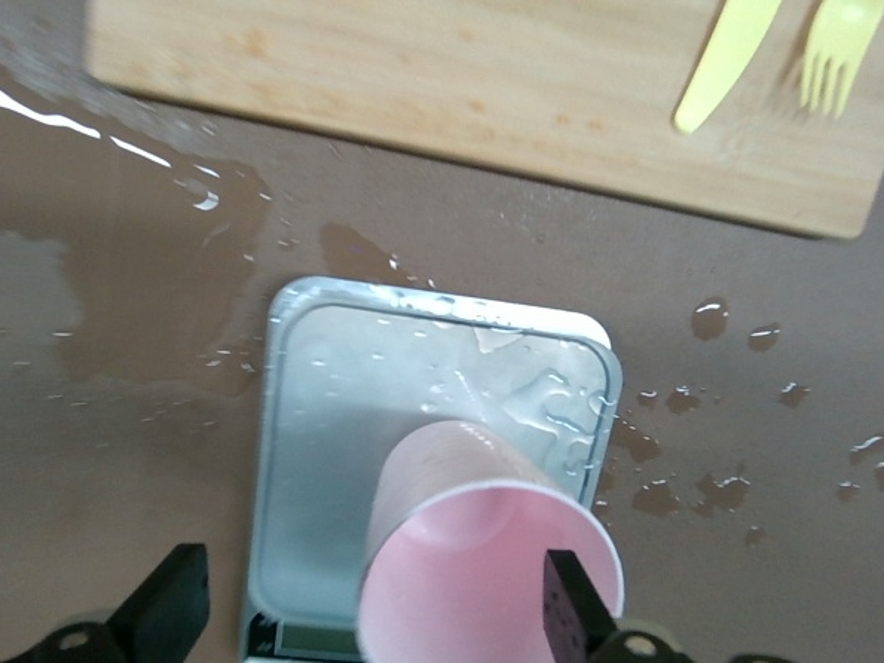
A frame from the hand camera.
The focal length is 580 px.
Compute the displacement from the fingertips to the spilled puddles at pixel 21,112 in the end-effector frame. Answer in cm. 14.9 centimeters left, then 15.8 centimeters up, then 8.2 centimeters forward
